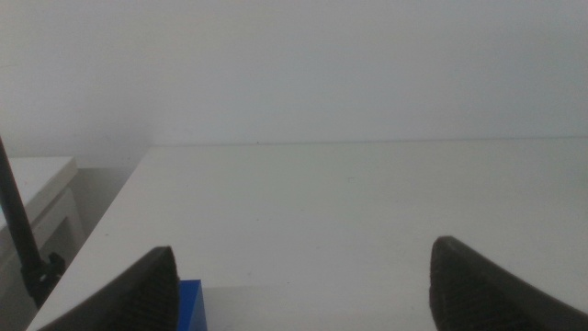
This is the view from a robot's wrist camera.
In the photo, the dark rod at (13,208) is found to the left of the gripper.
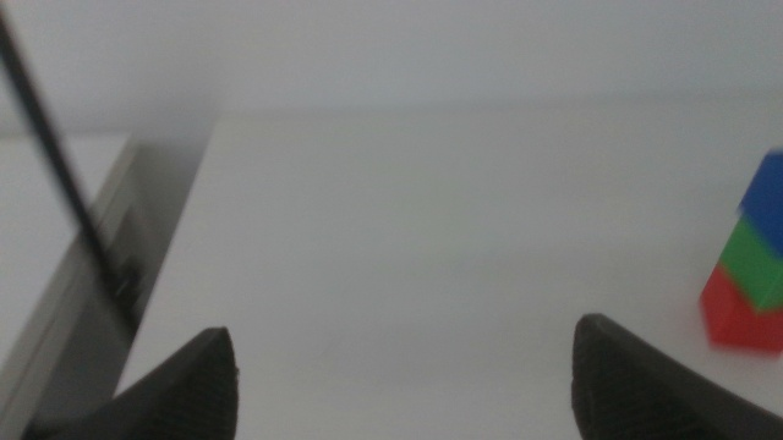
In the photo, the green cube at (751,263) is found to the right of the gripper.
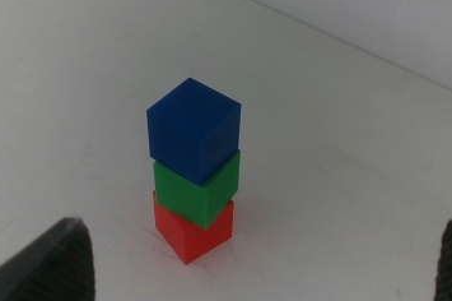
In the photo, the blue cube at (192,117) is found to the left of the gripper.
